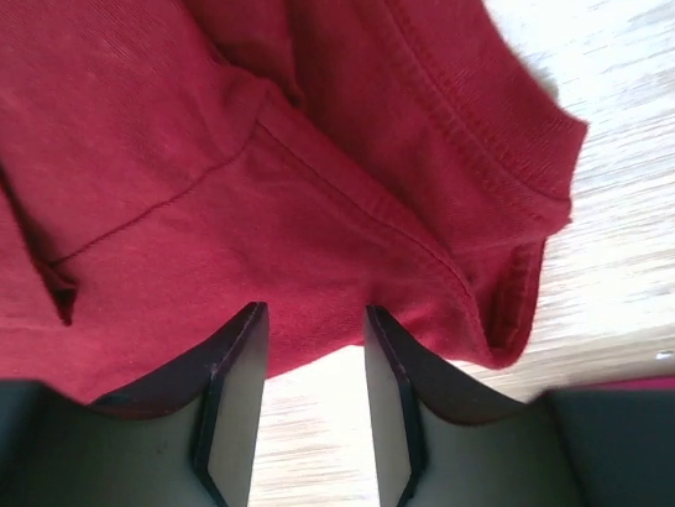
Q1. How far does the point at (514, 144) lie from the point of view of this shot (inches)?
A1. 4.8

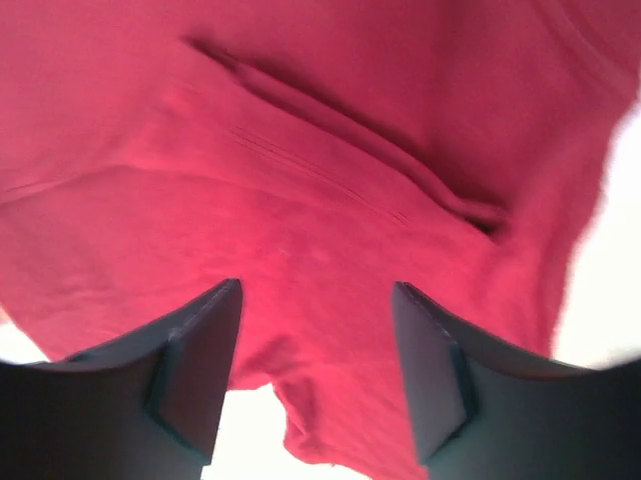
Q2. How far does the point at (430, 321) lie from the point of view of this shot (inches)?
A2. 4.0

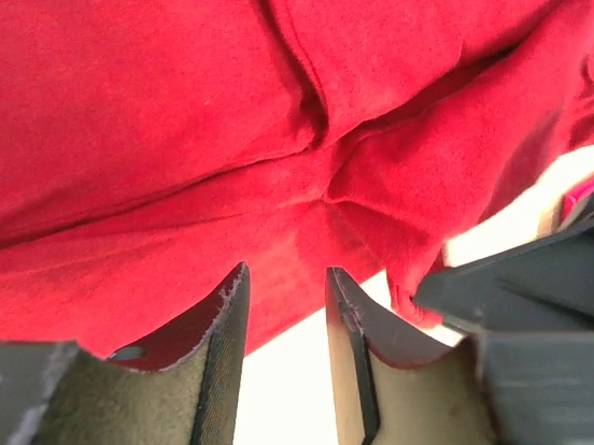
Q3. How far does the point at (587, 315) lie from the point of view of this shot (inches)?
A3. 6.5

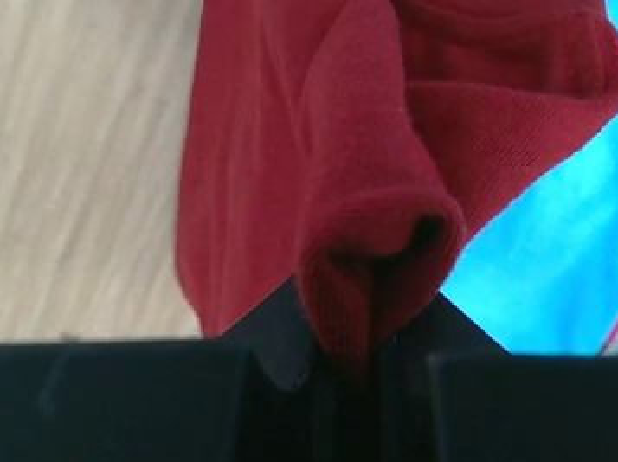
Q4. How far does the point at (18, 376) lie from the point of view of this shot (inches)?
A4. 1.4

